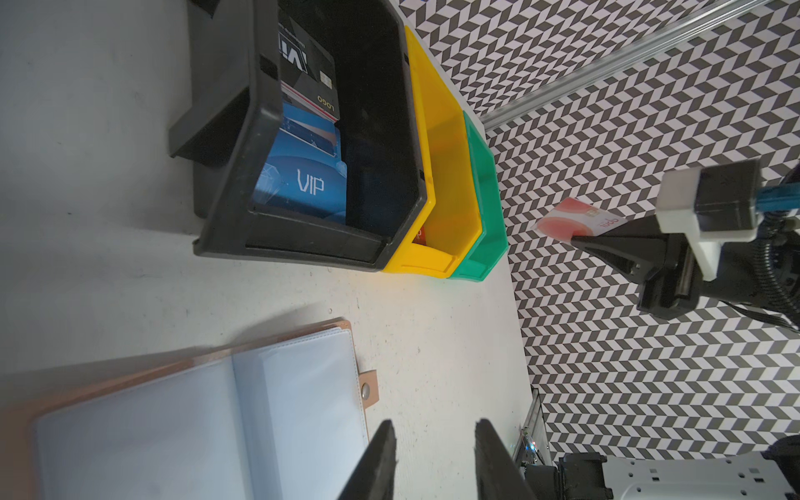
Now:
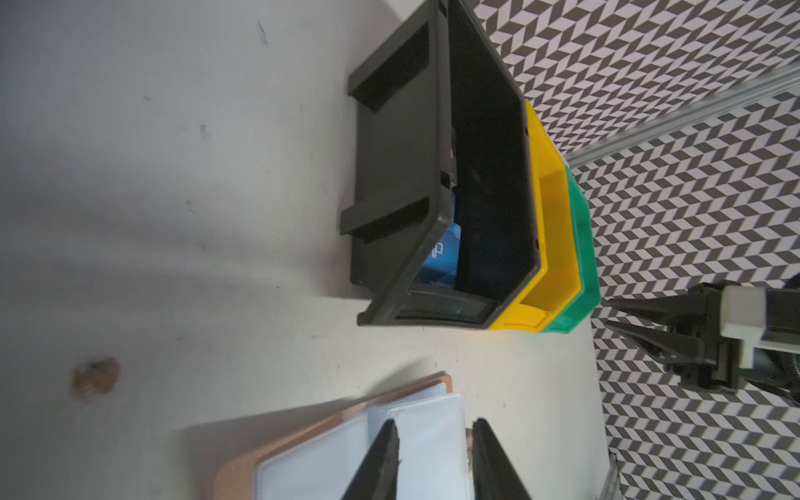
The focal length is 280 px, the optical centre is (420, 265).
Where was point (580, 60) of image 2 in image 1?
[481, 11]
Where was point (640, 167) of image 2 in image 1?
[545, 128]
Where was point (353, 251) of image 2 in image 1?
[195, 180]
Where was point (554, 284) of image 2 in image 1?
[457, 228]
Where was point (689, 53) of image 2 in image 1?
[576, 13]
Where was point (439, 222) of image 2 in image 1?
[265, 116]
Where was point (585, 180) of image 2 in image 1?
[500, 143]
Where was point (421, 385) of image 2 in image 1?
[310, 330]
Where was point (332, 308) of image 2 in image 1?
[169, 244]
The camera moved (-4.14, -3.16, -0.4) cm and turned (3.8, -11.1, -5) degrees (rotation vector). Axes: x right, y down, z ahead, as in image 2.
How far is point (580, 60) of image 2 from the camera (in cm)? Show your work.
Match in image 1: (481, 11)
Lens distortion: small, but non-square pixels can throw off triangulation
Depth ≈ 49.8 cm
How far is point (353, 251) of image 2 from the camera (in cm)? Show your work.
Match in image 1: (195, 180)
Lens distortion: small
Without the rotation = (195, 180) rotated by (-3.8, 11.1, 5) degrees = (282, 194)
Parallax in x = 282 - 353 = -71 px
Pixels from centre = 282 - 420 = -138 px
Depth = (focal length × move right - pixels from centre × move ahead) / parallax = (280 × (-4.14) - (-138) × (-0.4)) / (-71) = (-1159.2 - 55.2) / (-71) = -1214.4 / (-71) = 17.1 cm
